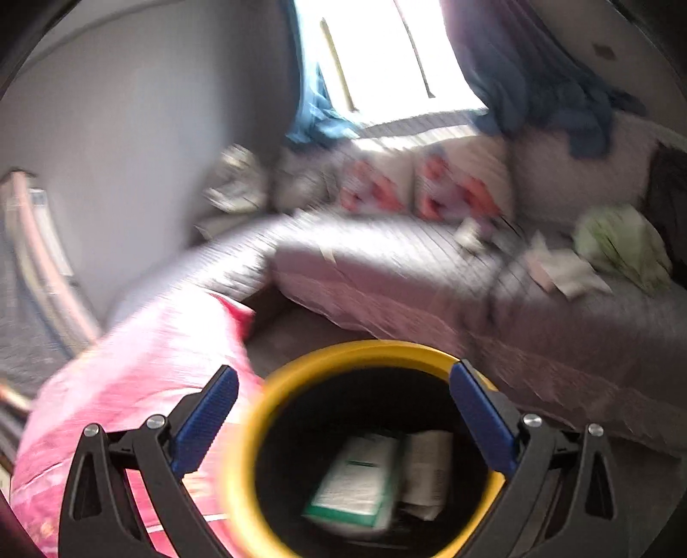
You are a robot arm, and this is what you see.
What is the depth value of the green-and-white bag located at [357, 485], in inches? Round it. 9
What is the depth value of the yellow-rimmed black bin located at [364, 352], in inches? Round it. 12
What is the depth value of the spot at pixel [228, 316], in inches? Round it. 26
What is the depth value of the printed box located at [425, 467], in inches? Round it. 10
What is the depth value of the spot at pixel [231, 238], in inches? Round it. 60
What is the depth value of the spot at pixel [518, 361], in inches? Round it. 18
